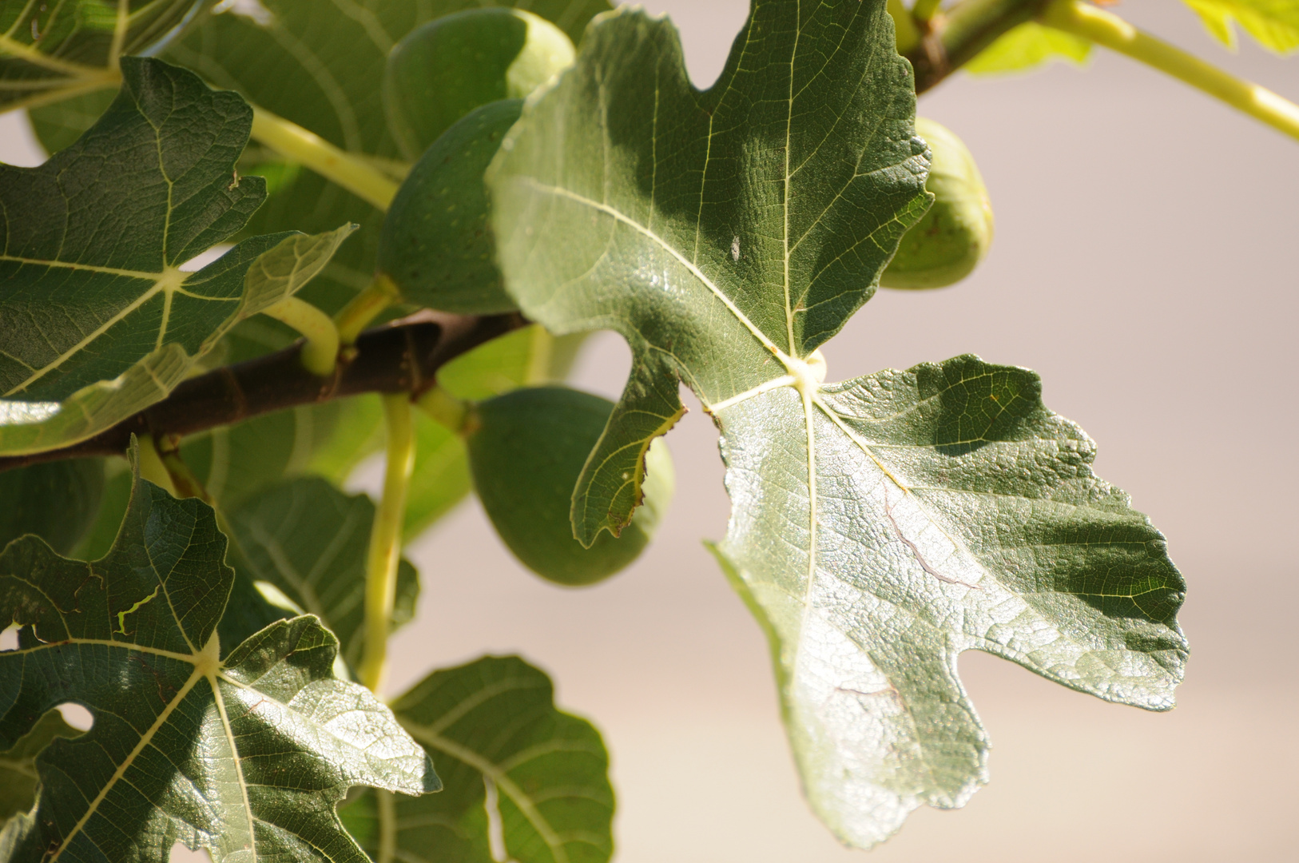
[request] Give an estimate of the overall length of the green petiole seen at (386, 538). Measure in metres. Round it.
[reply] 0.07
